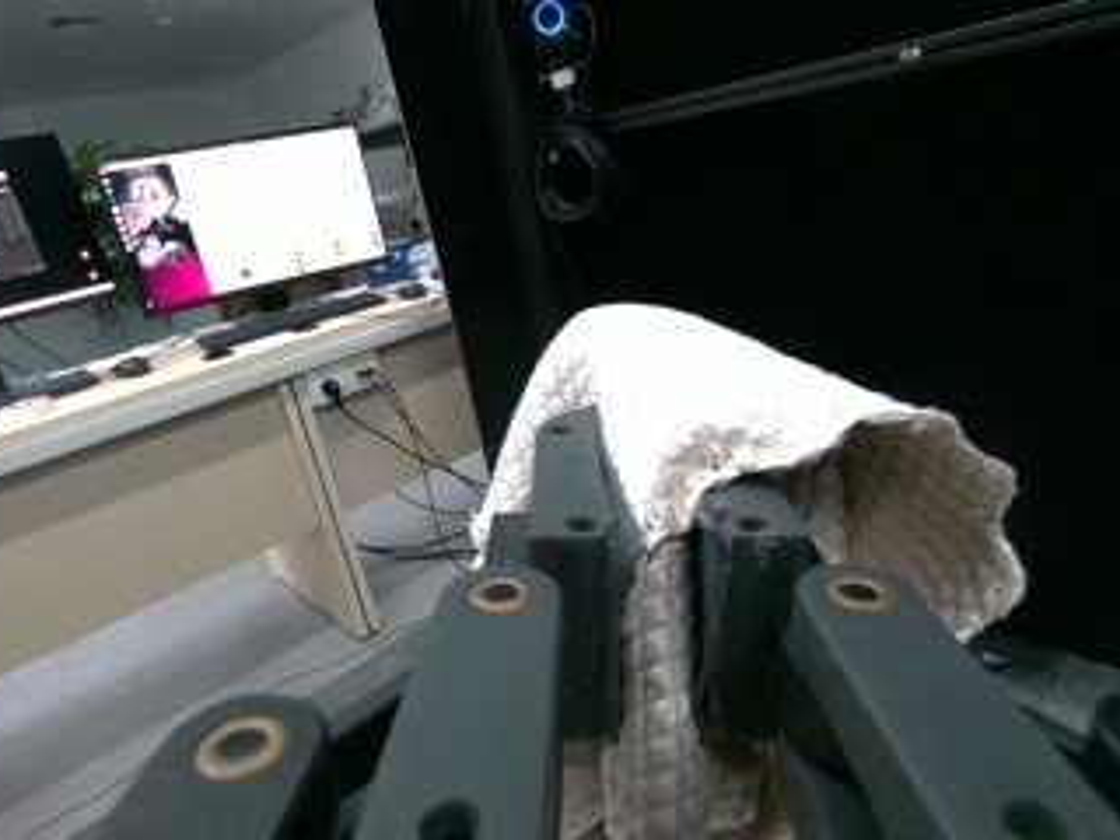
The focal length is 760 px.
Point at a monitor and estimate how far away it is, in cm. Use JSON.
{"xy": [246, 215], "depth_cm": 184.7}
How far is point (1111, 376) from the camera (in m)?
0.992
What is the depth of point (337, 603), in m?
1.904
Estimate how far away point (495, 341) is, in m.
1.588
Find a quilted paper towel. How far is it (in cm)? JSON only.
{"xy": [918, 512], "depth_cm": 12.4}
